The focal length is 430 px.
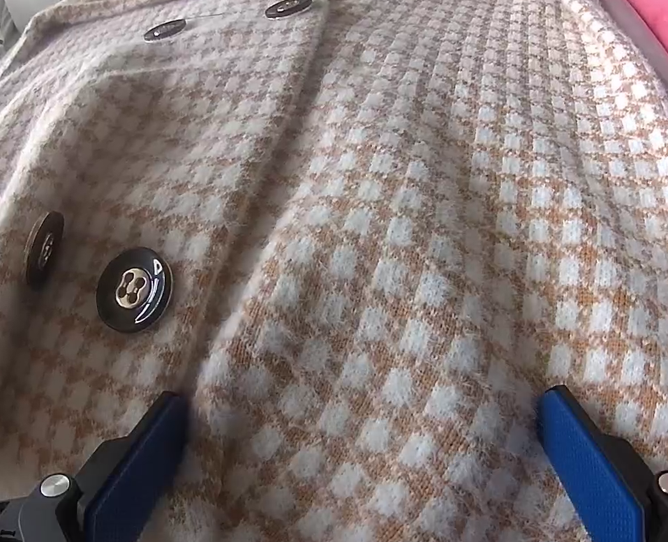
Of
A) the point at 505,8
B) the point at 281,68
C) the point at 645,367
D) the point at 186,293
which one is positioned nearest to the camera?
the point at 645,367

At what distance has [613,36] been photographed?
0.16 metres

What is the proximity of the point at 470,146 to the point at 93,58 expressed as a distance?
0.693ft

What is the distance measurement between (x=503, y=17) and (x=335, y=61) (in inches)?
4.61

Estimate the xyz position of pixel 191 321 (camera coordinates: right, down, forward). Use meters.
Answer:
(-0.041, 0.014, 0.119)

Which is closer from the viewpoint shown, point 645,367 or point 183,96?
point 645,367

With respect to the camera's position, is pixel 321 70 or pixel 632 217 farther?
pixel 321 70

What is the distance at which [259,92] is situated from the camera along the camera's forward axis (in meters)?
0.17

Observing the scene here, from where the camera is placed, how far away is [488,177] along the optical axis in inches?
5.66

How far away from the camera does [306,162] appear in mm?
152

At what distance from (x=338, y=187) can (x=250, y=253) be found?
3.4 cm

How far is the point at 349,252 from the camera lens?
11.8cm

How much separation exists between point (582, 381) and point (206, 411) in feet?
0.33

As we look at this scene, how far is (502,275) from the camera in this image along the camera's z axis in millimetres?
122

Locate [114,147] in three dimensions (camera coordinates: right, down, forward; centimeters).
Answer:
(-9.2, -5.1, 15.7)

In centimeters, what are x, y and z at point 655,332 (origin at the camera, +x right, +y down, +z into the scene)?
(9.1, 1.7, 9.7)

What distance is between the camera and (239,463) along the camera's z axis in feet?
0.33

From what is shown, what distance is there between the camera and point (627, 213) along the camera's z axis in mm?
127

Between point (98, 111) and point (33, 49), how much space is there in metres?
0.24

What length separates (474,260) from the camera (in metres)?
0.12

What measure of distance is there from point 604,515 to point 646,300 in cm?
6.9

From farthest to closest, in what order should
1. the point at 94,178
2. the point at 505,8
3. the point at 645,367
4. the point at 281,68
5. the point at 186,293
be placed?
1. the point at 505,8
2. the point at 281,68
3. the point at 94,178
4. the point at 186,293
5. the point at 645,367

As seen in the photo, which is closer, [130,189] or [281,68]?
[130,189]
